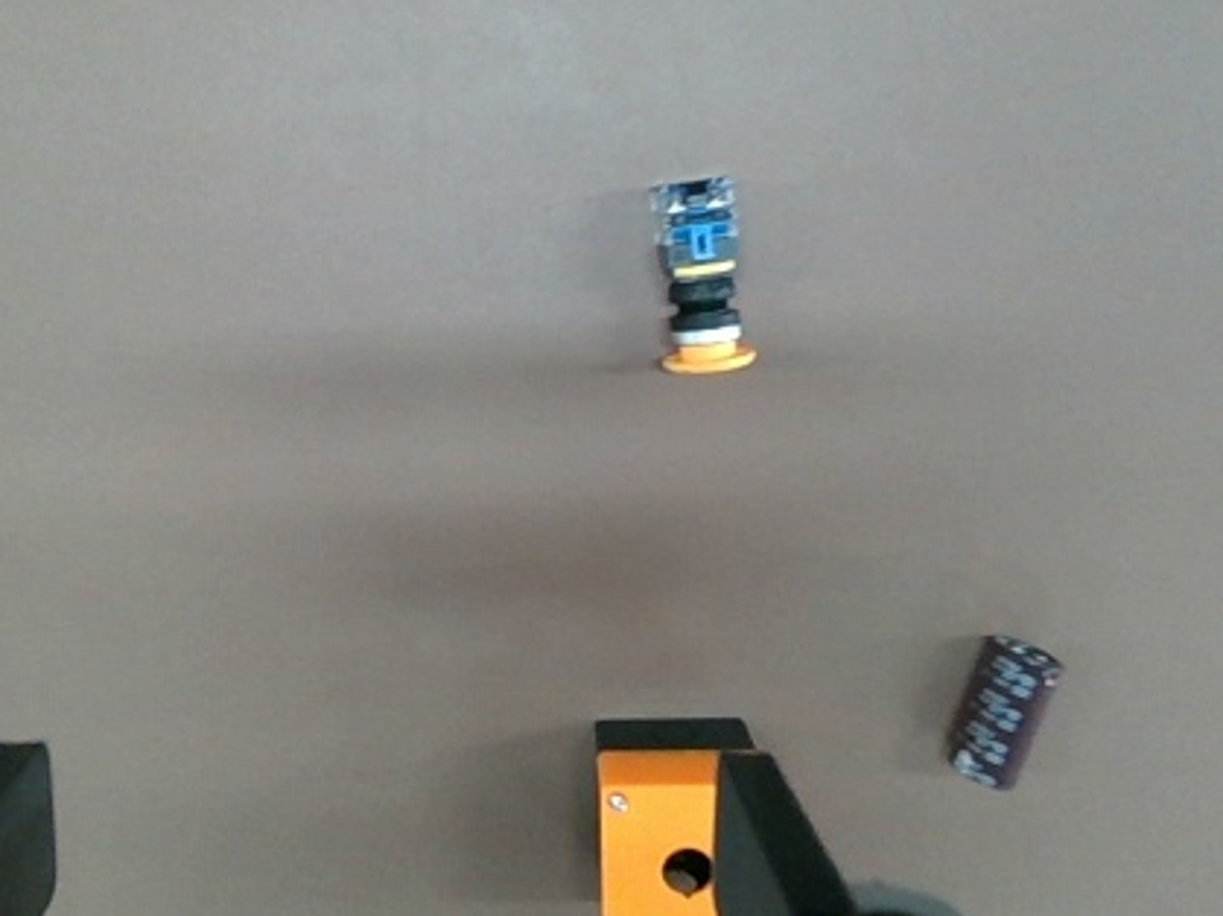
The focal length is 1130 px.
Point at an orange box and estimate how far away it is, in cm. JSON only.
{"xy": [669, 850], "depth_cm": 47.2}
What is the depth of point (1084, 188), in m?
0.478
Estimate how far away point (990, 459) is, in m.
0.498
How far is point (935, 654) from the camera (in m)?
0.514
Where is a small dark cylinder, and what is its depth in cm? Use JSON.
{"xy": [1008, 713], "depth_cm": 49.0}
